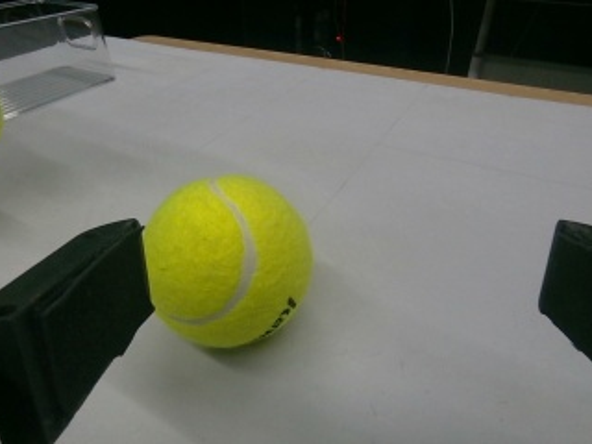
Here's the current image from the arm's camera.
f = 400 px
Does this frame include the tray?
Yes
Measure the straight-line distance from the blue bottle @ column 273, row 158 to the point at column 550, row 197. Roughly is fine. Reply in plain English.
I don't see any blue bottle in this image.
